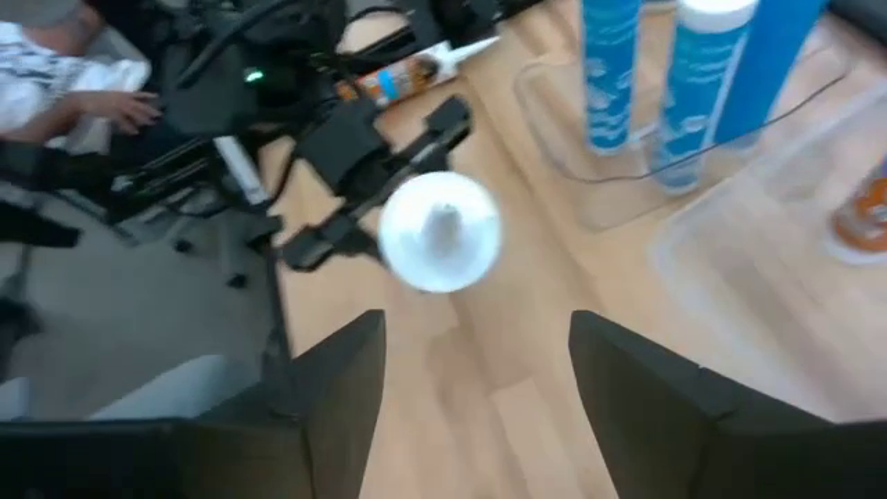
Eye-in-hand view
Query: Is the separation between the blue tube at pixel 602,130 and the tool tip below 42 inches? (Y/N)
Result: Y
